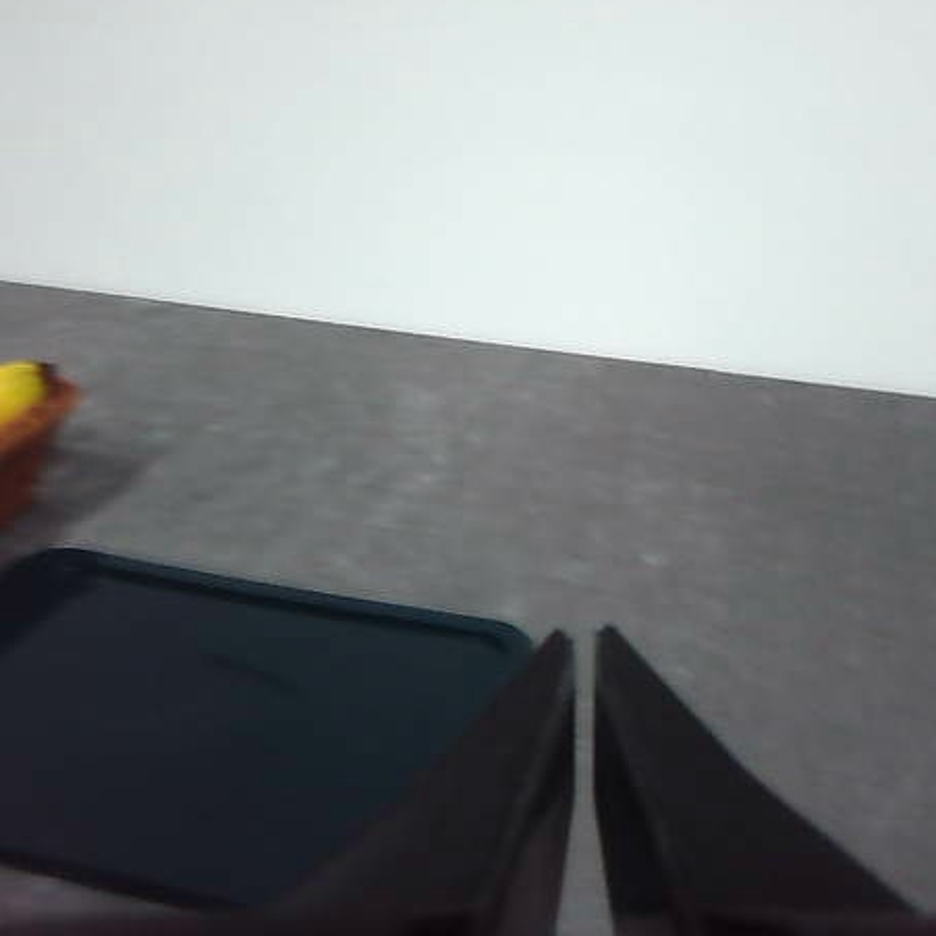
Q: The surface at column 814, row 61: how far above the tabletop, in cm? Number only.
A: 23.2
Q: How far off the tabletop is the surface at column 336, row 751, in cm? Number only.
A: 0.0
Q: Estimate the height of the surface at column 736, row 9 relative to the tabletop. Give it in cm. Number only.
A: 26.0
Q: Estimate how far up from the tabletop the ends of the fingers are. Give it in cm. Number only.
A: 21.0
